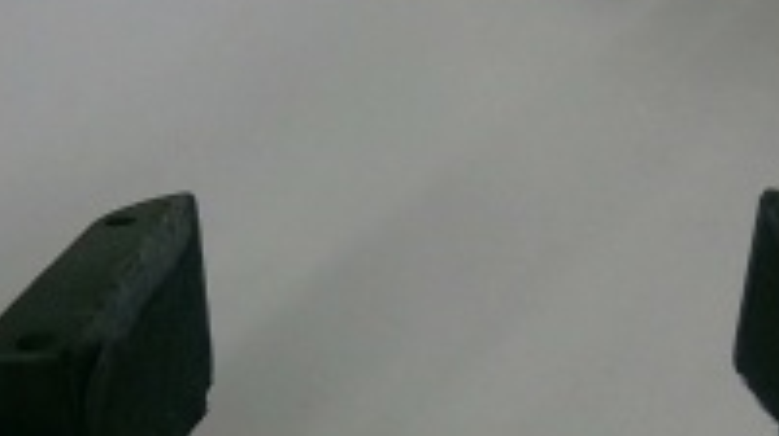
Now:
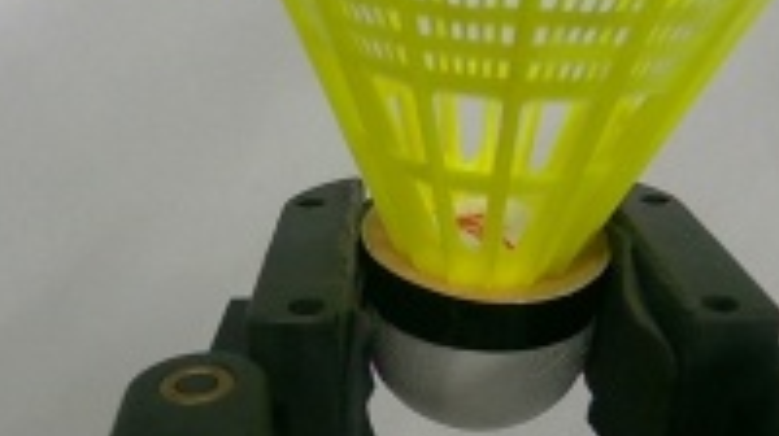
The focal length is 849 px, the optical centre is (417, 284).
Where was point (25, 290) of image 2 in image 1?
hidden
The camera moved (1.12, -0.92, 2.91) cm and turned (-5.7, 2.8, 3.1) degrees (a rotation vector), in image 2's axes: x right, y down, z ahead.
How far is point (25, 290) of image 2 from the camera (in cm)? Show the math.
Same point in image 1: hidden, so can't triangulate
Depth by eye: about 17.7 cm
